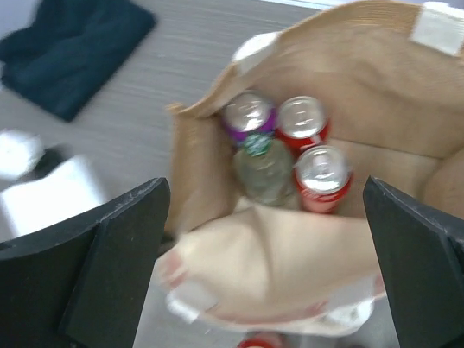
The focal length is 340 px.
The separation between the fingertips and the purple can at pixel (250, 115) measures 251 millimeters.
Along the tool axis, the canvas bag at pixel (413, 89) sits beyond the tool tip by 167 millimeters.
To center on the canvas bag at pixel (413, 89), the arm must translate right.
